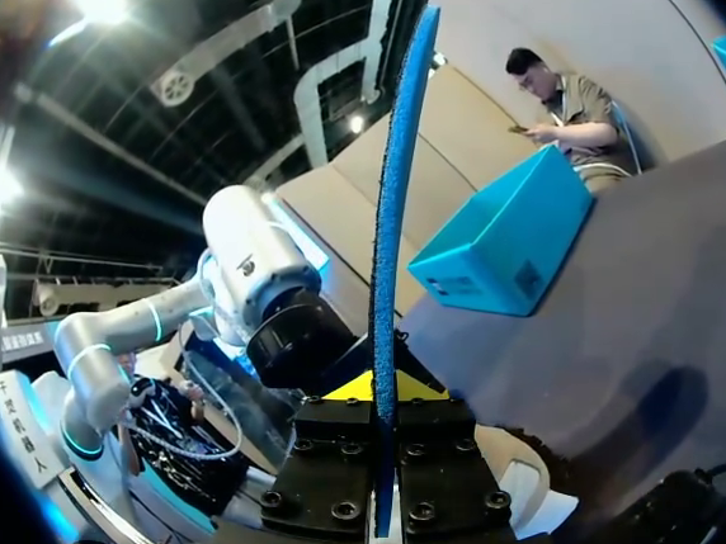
**Question:** Which of these is closer to the viewer: the insole seen at (400, 189) or point (316, 150)?
**Answer:** The insole seen at (400, 189)

**Question:** Estimate the camera's range to point (192, 164).
**Answer:** 3.78 m

**Question:** Estimate depth: point (293, 83).
**Answer:** 3.93 m

**Question:** Tell me the distance between the camera and point (207, 155).
**Answer:** 3.91 m

**Question:** Say the depth of point (329, 322).
**Answer:** 0.19 m

**Question:** What is the Euclidean distance between point (250, 441) and the insole seen at (400, 189)?
**Answer:** 2.80 m

